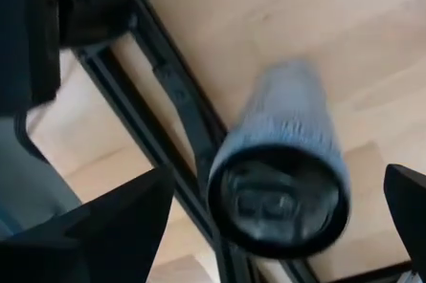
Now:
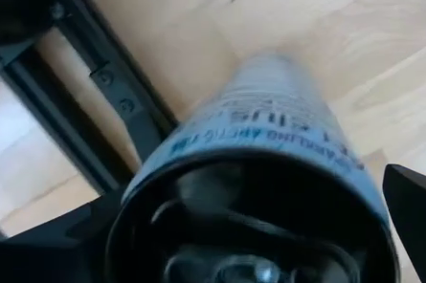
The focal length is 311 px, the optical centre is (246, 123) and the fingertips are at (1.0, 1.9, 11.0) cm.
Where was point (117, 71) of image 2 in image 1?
[173, 68]
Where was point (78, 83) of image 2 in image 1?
[138, 74]
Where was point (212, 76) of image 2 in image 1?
[243, 73]
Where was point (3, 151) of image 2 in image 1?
[76, 121]
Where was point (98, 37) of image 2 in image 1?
[160, 42]
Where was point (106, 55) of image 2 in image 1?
[165, 56]
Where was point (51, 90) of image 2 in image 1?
[119, 78]
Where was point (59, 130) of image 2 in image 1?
[122, 108]
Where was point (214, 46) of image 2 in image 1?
[247, 51]
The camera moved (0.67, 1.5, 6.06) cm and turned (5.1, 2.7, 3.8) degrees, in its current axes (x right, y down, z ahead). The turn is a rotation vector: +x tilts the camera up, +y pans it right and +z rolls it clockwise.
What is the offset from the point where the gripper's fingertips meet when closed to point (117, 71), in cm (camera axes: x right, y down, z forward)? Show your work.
Match in image 1: (173, 68)
Lens distortion: small
With the camera's turn undone = (173, 68) rotated by (-5.1, -2.7, -3.8) degrees = (156, 101)
Shift in x = 156 - 117 = 39 px
Pixels from centre = 156 - 246 = -90 px
Depth = (focal length * move right - pixels from centre * move ahead) / shift = (311 * 0.67 - (-90) * 6.06) / 39 = (208.37 - (-545.4)) / 39 = 753.77 / 39 = 19.3 cm
Right of the camera = (x - centre x) * depth / focal length = (117 - 246) * 19.3 / 311 = -8.0 cm
Down from the camera = (y - centre y) * depth / focal length = (71 - 123) * 19.3 / 311 = -3.2 cm
From the fingertips = (right, down, depth) - fingertips = (-8.0, -3.2, 19.3) - (1.0, 1.9, 11.0) = (-9.0, -5.1, 8.3) cm
Would closing now pinch that exact spot? no
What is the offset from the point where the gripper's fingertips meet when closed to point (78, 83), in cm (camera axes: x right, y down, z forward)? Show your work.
Match in image 1: (138, 74)
Lens distortion: small
With the camera's turn undone = (138, 74) rotated by (-5.1, -2.7, -3.8) degrees = (120, 109)
Shift in x = 120 - 78 = 42 px
Pixels from centre = 120 - 246 = -126 px
Depth = (focal length * move right - pixels from centre * move ahead) / shift = (311 * 0.67 - (-126) * 6.06) / 42 = (208.37 - (-763.56)) / 42 = 971.93 / 42 = 23.1 cm
Right of the camera = (x - centre x) * depth / focal length = (78 - 246) * 23.1 / 311 = -12.5 cm
Down from the camera = (y - centre y) * depth / focal length = (83 - 123) * 23.1 / 311 = -3.0 cm
From the fingertips = (right, down, depth) - fingertips = (-12.5, -3.0, 23.1) - (1.0, 1.9, 11.0) = (-13.5, -4.9, 12.1) cm
Would closing now pinch that exact spot? no
